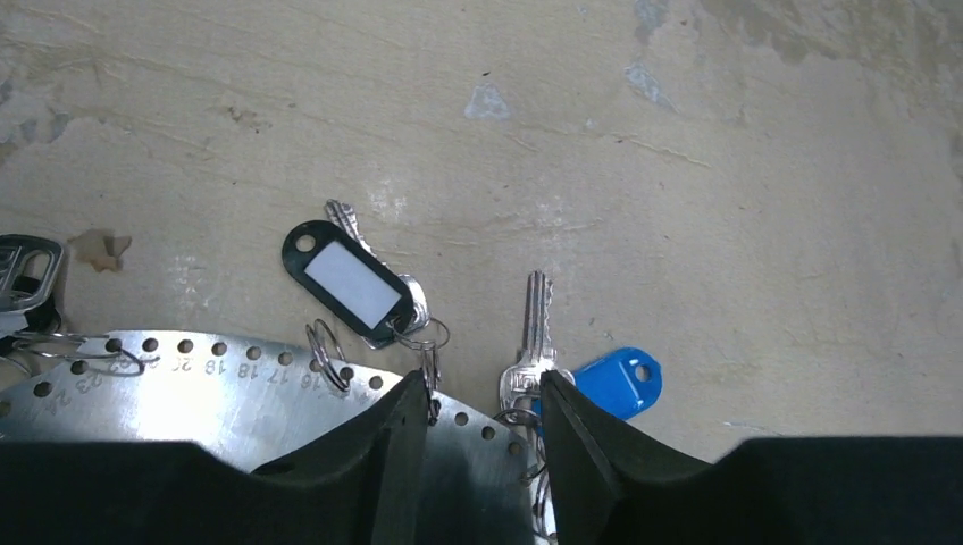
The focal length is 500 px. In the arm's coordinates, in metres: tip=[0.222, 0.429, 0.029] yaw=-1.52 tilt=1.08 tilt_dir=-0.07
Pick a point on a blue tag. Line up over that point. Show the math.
Blue tag: at (620, 380)
Spot straight below the gripper: (474, 369)
Error right in the image ≈ 0.046 m
Error up in the image ≈ -0.003 m
Image right, in the arm's axes = (cos(yaw), sin(yaw)) = (cos(-1.52), sin(-1.52)) = (0.051, -0.999)
Image up, in the arm's axes = (-sin(yaw), cos(yaw)) = (0.999, 0.051)
Move = error right * image right + error up * image up = 0.046 * (0.051, -0.999) + (-0.003) * (0.999, 0.051) = (-0.001, -0.046) m
Goal = tip + move = (0.222, 0.429) + (-0.001, -0.046) = (0.221, 0.383) m
Length of the move = sqrt((-0.001)^2 + (-0.046)^2) = 0.046 m
Lined up before moving (within 0.02 m)? 0.046 >= 0.02, so no
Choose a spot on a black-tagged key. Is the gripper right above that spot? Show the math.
Black-tagged key: at (362, 292)
Spot straight below the gripper: (474, 369)
Error right in the image ≈ -0.038 m
Error up in the image ≈ 0.024 m
Image right, in the arm's axes = (cos(yaw), sin(yaw)) = (cos(-1.52), sin(-1.52)) = (0.051, -0.999)
Image up, in the arm's axes = (-sin(yaw), cos(yaw)) = (0.999, 0.051)
Move = error right * image right + error up * image up = -0.038 * (0.051, -0.999) + 0.024 * (0.999, 0.051) = (0.022, 0.039) m
Goal = tip + move = (0.222, 0.429) + (0.022, 0.039) = (0.244, 0.468) m
Length of the move = sqrt(0.022^2 + 0.039^2) = 0.045 m
Lined up (within 0.02 m)? 0.045 >= 0.02, so no
